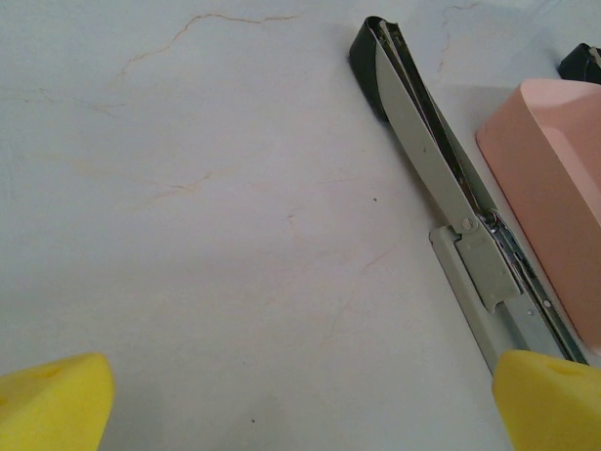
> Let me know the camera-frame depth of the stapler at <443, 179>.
20.4 cm
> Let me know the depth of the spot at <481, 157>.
26.6 cm
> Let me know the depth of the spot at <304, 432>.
14.3 cm
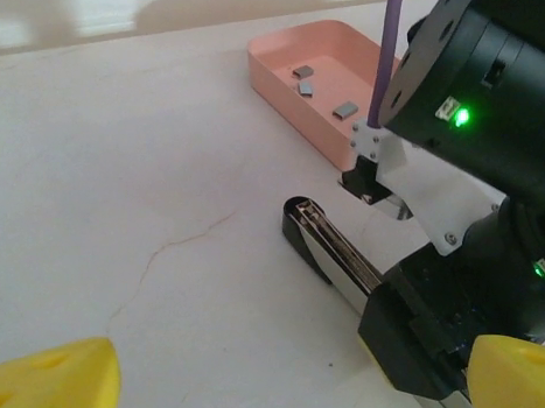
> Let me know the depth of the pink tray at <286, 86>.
41.1 cm
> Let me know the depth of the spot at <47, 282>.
30.8 cm
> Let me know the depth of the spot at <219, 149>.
40.7 cm
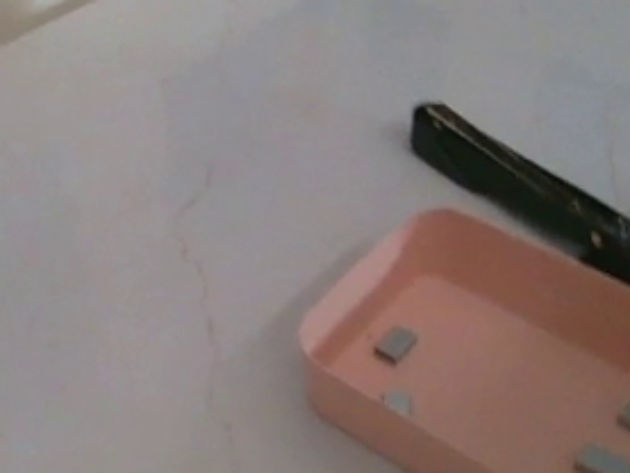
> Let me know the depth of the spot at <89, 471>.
38.5 cm
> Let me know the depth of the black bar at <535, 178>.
51.9 cm
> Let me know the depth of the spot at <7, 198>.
51.8 cm
